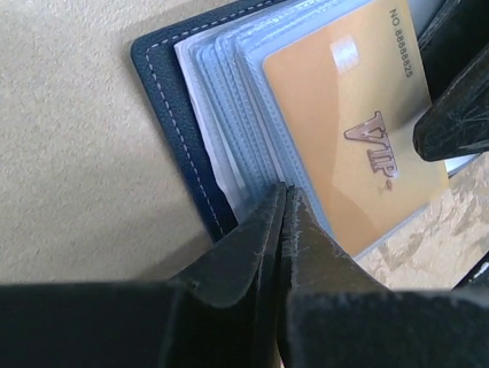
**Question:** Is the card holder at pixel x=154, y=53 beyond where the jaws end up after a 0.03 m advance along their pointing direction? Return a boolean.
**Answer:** False

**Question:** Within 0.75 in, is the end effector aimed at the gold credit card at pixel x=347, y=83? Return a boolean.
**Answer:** False

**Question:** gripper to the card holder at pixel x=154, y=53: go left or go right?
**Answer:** Left

